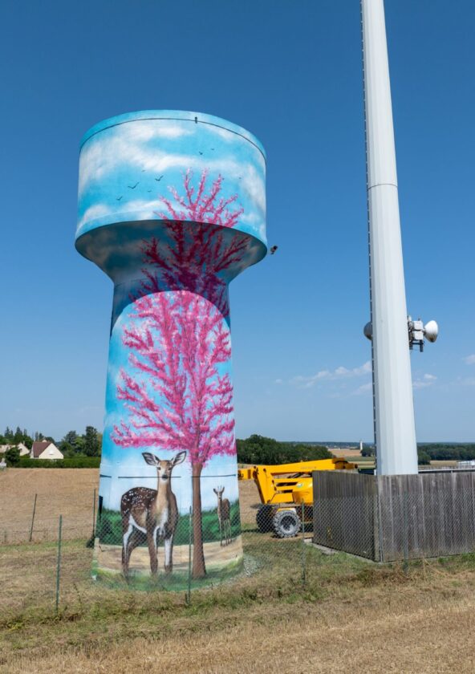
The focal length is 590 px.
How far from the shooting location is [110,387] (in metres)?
14.9

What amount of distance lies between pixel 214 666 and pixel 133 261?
382 inches

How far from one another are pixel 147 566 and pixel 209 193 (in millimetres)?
9095

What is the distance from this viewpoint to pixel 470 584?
13.4m

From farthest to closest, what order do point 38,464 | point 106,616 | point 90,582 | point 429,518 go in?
point 38,464
point 429,518
point 90,582
point 106,616

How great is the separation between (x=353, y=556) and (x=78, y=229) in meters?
11.9

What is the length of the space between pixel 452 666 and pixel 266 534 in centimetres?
1405

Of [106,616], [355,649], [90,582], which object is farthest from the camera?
[90,582]

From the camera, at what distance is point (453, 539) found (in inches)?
678

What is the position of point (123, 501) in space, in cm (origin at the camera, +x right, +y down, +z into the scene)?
(-272, 394, 1409)

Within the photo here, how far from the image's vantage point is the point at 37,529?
2417 cm

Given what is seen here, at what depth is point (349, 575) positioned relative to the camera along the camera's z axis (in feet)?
46.5

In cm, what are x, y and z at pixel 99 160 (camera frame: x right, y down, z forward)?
(-356, -455, 1510)

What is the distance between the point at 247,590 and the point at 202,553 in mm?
1816

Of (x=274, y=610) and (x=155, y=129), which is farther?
(x=155, y=129)

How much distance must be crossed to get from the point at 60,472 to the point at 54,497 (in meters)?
22.6

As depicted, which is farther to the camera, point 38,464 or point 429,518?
point 38,464

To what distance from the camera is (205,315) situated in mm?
15188

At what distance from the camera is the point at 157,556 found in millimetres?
13750

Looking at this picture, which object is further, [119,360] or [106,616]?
[119,360]

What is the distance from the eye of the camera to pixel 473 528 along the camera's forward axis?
58.0 feet

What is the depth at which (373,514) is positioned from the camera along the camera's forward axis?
1642 centimetres

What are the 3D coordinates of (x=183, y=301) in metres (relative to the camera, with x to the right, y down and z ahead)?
(-1.38, -0.91, 14.95)
